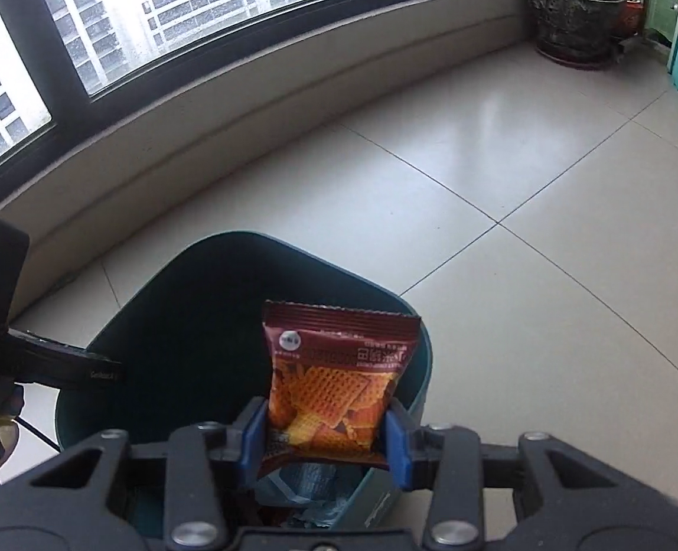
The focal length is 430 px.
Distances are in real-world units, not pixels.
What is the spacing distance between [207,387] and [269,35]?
2.536 ft

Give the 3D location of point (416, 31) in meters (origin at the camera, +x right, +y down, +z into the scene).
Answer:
(0.202, -0.637, 0.992)

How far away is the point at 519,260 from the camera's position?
653 millimetres

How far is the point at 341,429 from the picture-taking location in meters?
0.12

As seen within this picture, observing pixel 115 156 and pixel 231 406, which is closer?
pixel 231 406

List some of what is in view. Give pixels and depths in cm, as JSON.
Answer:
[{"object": "red snack packet", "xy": [336, 375], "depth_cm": 13.2}]

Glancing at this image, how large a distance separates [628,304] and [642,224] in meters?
0.20

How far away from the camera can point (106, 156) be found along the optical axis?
0.76 metres

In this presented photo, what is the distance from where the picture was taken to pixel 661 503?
0.05 metres

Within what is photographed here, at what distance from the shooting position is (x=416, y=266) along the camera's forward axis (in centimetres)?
67.5

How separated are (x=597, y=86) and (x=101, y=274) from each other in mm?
1329

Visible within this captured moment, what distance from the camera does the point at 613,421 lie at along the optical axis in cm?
46.8

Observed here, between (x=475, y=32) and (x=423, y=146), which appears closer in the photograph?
(x=423, y=146)

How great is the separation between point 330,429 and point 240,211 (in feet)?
2.42

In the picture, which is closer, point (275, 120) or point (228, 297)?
point (228, 297)

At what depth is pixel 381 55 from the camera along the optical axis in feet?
3.23

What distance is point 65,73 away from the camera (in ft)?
2.14

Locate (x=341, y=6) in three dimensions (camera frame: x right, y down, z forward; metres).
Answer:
(0.007, -0.646, 0.900)
